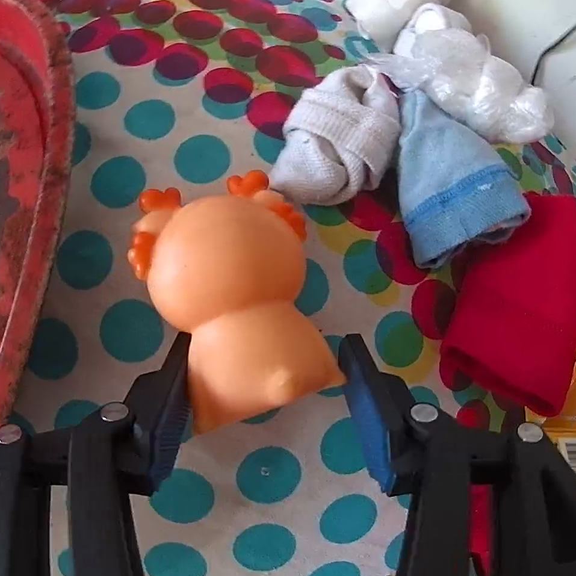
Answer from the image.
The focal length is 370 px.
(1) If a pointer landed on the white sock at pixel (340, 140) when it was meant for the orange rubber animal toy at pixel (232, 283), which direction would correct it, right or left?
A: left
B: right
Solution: A
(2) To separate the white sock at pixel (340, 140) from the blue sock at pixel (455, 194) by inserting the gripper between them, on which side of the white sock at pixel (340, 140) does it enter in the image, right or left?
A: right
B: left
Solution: A
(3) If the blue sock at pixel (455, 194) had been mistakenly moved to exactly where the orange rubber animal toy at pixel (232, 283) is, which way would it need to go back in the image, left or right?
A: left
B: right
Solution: B
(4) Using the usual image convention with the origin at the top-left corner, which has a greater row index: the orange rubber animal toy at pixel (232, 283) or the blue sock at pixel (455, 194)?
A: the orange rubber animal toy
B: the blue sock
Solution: A
